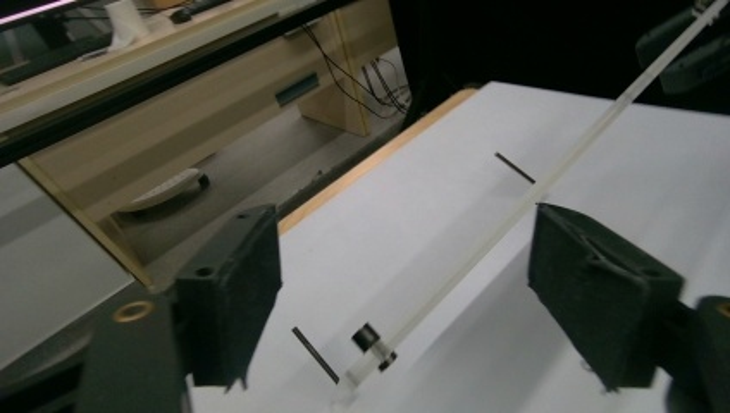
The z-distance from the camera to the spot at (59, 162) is 1.10 m.
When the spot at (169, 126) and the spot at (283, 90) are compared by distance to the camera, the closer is the spot at (169, 126).
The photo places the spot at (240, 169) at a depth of 1.88 m.
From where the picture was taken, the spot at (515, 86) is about 0.64 m away.
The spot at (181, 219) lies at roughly 1.67 m from the camera.
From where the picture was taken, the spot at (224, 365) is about 0.07 m away.
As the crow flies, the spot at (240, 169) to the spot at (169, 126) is 0.62 m.
